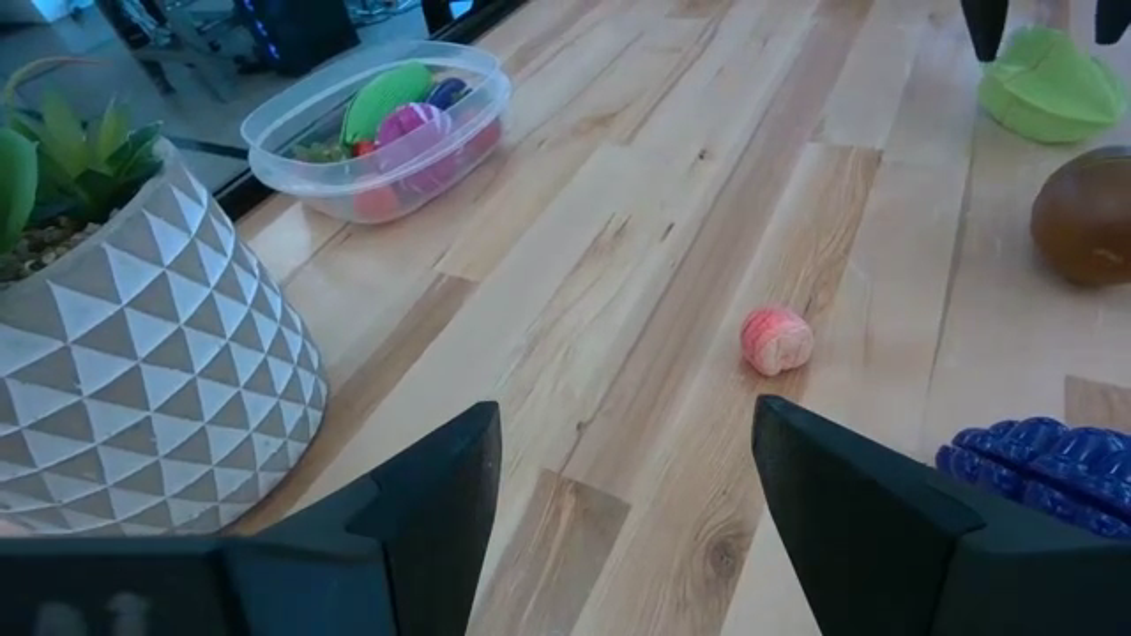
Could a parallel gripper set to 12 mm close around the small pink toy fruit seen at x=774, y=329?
no
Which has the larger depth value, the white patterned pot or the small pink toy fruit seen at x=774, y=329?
the small pink toy fruit
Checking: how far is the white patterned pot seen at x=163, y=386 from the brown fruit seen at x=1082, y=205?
about 350 mm
